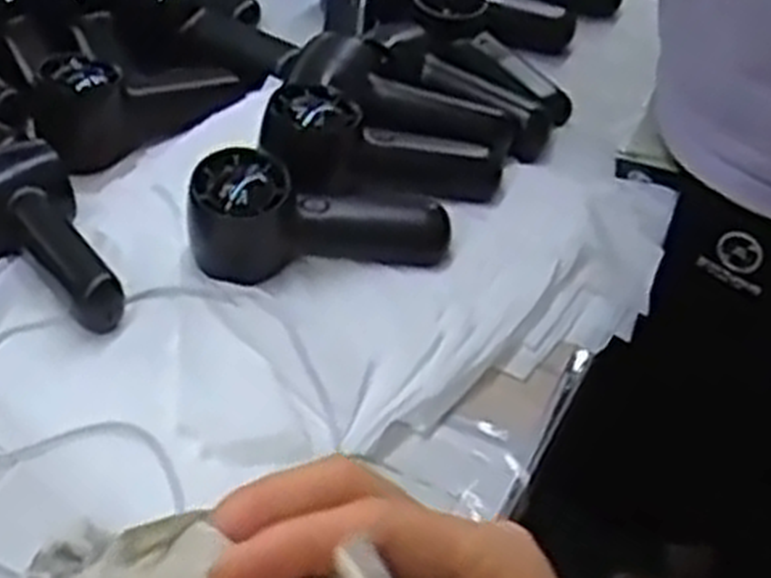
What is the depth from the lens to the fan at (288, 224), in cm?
61.0
